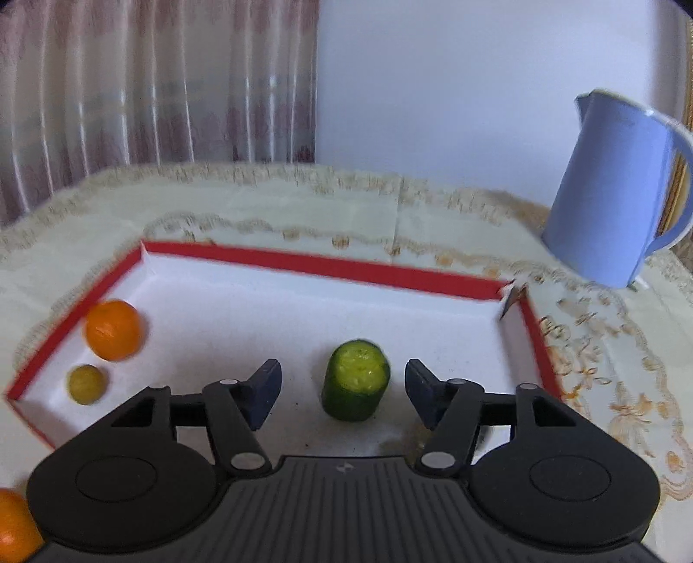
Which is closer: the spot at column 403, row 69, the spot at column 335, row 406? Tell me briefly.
The spot at column 335, row 406 is nearer.
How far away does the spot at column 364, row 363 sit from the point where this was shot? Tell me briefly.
The spot at column 364, row 363 sits about 16.0 centimeters away.
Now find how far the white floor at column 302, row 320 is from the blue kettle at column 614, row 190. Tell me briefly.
~36.2 centimeters
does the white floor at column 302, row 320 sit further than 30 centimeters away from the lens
no
